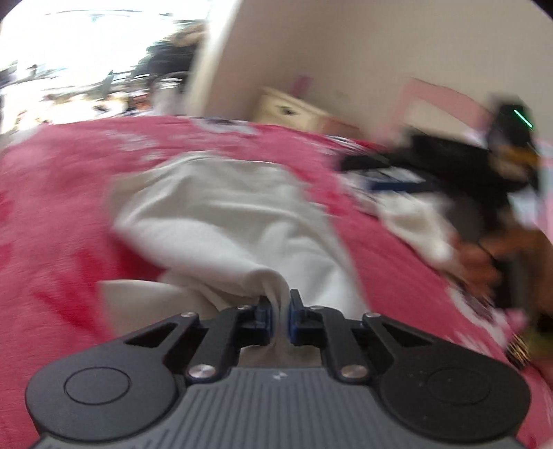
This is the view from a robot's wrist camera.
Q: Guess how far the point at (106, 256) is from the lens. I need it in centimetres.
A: 20.1 cm
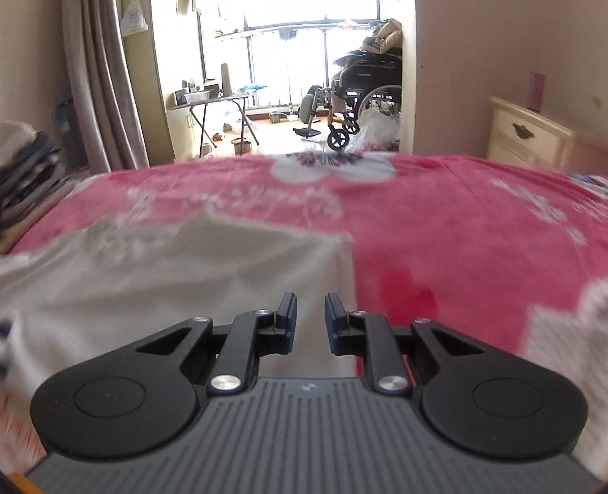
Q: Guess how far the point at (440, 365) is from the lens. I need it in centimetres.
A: 6.4 cm
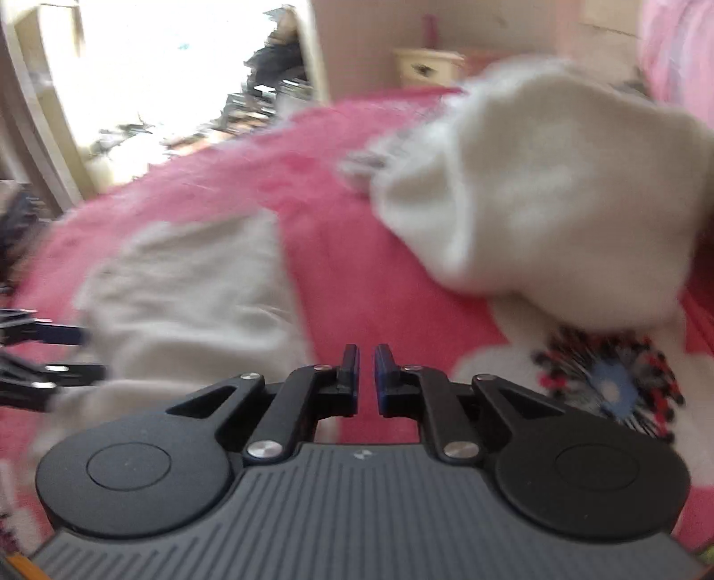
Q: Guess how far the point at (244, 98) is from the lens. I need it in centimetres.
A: 201.9 cm
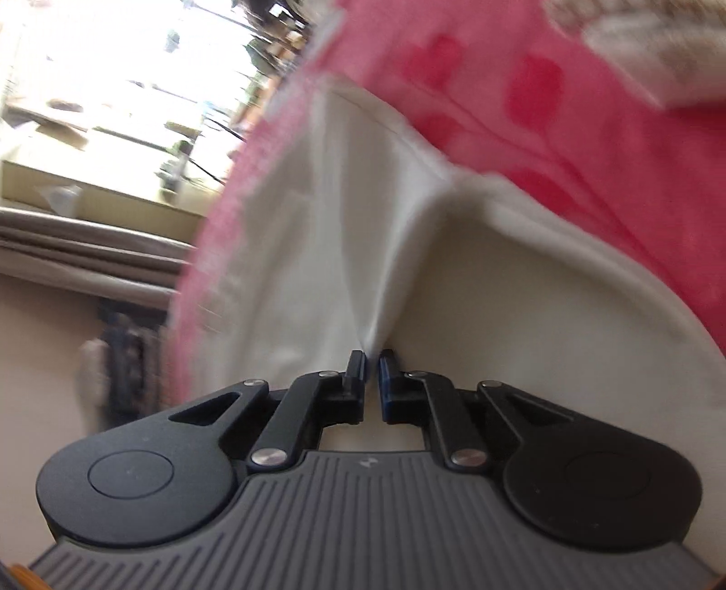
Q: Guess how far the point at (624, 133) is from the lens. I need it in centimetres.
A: 10.9 cm
